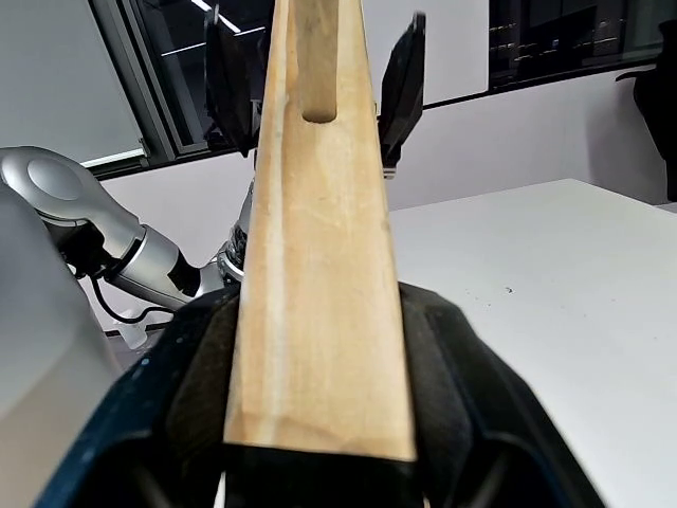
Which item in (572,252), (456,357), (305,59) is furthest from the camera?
(572,252)

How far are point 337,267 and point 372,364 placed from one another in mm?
25

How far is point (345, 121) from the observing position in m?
0.103

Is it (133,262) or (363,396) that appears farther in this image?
(133,262)

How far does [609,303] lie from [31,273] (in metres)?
0.589

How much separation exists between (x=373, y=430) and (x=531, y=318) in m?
0.426

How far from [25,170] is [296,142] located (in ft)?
0.949

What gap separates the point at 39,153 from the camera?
272 mm

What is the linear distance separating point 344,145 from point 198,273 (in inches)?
13.51

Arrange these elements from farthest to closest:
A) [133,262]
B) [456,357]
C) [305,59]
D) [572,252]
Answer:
[572,252] > [133,262] > [305,59] > [456,357]

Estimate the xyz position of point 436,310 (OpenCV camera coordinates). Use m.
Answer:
(0.022, 0.008, 0.068)

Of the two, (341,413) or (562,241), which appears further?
(562,241)

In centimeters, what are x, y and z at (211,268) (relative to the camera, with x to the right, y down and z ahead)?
(-14.8, -0.4, 39.0)

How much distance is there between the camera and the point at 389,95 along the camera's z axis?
4.84 inches

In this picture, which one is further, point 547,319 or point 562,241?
point 562,241

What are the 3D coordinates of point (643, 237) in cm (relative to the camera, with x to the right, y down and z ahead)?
(50.2, -5.5, 51.6)

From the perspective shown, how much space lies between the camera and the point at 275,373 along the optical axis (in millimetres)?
68

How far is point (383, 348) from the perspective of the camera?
69 mm

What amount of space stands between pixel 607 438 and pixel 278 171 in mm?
344

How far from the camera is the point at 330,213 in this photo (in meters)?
0.087

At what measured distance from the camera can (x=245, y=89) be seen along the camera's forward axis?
0.124m

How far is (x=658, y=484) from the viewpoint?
0.228 m

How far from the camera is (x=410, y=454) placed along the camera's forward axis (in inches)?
2.41
